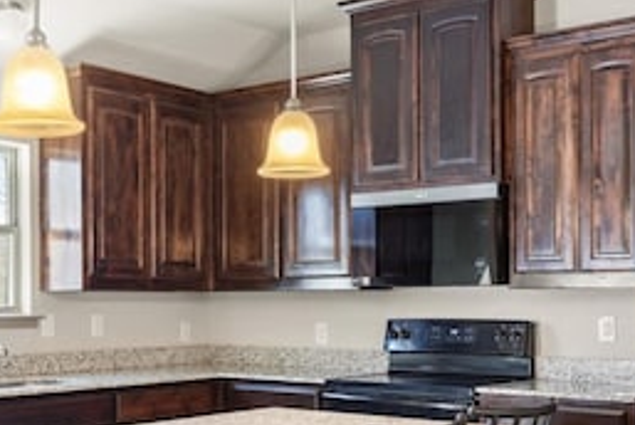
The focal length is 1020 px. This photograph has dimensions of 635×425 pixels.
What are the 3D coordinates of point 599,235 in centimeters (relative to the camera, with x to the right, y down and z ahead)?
(115, 11, 438)

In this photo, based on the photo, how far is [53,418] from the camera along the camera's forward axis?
4220mm

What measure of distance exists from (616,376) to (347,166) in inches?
63.1

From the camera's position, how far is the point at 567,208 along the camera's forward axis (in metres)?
4.48

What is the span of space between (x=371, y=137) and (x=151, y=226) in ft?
4.03

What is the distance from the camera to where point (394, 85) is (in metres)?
4.93

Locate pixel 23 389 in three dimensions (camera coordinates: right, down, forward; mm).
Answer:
(-1242, 744, 4145)

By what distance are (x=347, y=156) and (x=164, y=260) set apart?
110 centimetres

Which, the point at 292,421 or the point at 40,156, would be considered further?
the point at 40,156

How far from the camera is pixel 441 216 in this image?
5.05 m

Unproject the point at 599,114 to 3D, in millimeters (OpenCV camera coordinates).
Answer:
(1151, -392, 4440)

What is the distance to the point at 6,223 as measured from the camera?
4.98m

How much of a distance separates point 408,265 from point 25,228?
6.33 feet

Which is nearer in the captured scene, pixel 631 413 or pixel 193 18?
pixel 631 413

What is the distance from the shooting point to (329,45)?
5.72 metres

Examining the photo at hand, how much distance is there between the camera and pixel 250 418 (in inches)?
123

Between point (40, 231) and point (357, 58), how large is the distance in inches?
70.1

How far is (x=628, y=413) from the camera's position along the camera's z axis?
13.1ft

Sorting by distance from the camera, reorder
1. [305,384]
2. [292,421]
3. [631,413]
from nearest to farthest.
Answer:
1. [292,421]
2. [631,413]
3. [305,384]

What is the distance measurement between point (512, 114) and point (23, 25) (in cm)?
224

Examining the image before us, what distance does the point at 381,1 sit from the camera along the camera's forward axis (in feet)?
16.3

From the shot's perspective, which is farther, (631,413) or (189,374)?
(189,374)

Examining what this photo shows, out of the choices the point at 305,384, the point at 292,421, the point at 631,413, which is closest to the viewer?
the point at 292,421
